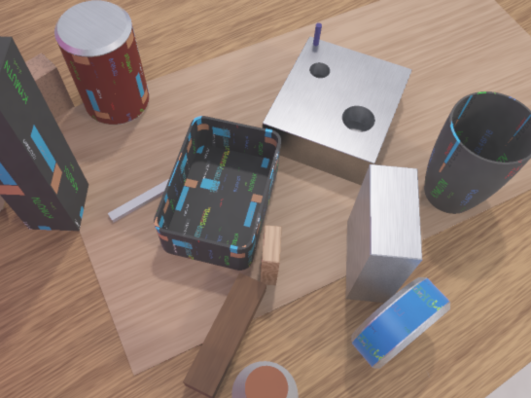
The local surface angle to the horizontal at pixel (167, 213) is 89 degrees.
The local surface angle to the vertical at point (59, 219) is 0 degrees.
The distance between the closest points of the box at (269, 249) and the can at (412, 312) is 3.3 in.
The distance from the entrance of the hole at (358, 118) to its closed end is 1.0 in.
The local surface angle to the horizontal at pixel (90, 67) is 90 degrees.
